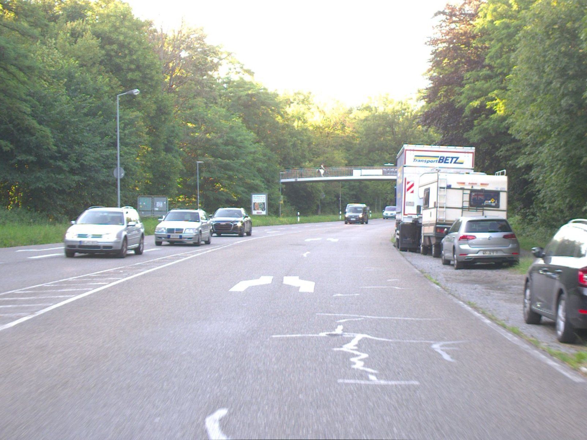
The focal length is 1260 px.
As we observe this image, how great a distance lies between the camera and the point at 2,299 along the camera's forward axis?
785 inches

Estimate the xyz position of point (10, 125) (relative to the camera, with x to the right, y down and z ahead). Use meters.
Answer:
(-15.27, -5.07, 67.86)

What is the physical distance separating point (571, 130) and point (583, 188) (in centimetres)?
205

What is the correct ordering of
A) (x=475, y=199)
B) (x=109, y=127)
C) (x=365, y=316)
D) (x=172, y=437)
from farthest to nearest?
(x=109, y=127) > (x=475, y=199) > (x=365, y=316) > (x=172, y=437)

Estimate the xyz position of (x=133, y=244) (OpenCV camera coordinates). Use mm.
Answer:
(-4628, 714, 36418)

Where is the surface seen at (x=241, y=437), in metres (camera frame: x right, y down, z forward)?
(-0.35, 1.44, 8.36)

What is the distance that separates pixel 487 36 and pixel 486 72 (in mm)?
3960

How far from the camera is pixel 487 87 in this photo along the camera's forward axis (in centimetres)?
5530

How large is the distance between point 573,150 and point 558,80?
231cm

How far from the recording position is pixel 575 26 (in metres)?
40.4

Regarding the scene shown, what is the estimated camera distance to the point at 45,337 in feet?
47.5

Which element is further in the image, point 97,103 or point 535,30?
point 97,103

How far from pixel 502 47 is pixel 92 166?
29.3m

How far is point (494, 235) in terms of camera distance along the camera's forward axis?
3346cm

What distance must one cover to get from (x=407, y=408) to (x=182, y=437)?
6.66ft

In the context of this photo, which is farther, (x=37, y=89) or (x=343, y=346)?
(x=37, y=89)

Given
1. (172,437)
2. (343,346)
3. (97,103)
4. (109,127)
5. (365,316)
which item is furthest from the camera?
(109,127)

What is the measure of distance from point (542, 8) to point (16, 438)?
41.5 m

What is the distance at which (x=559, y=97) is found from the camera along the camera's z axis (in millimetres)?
42882

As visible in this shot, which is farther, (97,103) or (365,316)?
(97,103)

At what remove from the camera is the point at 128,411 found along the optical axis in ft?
30.7

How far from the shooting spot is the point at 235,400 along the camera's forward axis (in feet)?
32.8

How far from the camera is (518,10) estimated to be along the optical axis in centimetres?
5237
